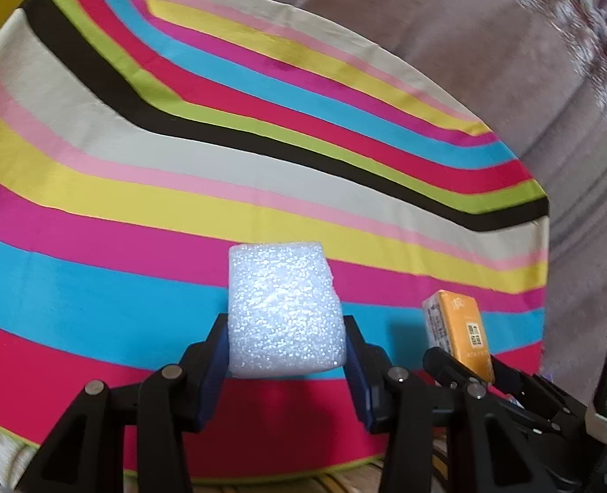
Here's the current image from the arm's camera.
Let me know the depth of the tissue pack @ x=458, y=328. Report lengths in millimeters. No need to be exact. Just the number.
153

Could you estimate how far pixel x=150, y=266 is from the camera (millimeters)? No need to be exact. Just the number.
168

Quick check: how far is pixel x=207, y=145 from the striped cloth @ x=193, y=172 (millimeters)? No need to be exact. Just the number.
50

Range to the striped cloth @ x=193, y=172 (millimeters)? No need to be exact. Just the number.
235

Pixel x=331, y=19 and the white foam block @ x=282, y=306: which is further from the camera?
pixel x=331, y=19

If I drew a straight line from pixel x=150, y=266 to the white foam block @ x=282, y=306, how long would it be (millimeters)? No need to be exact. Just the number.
114

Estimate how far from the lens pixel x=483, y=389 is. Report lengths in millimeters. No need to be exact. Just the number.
66

